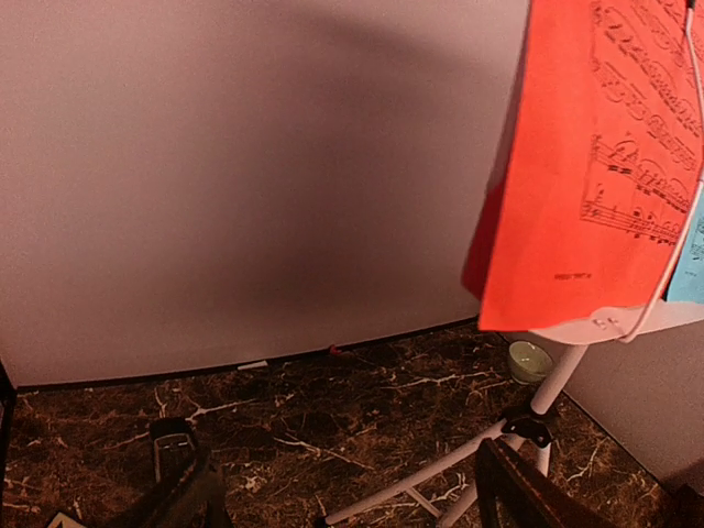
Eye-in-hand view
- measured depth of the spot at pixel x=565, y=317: 4.7 in.
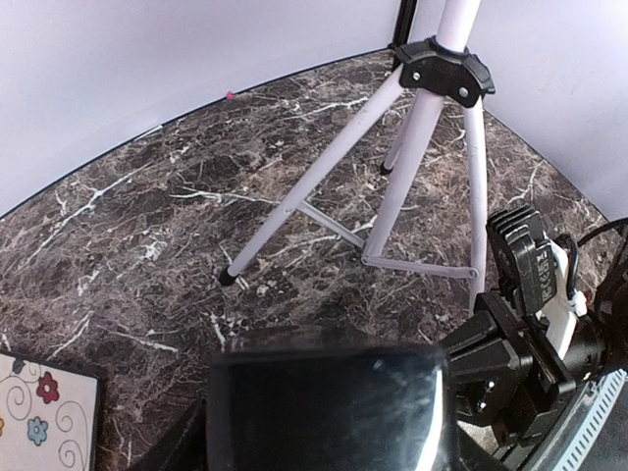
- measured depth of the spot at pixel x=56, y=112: 16.6 in.
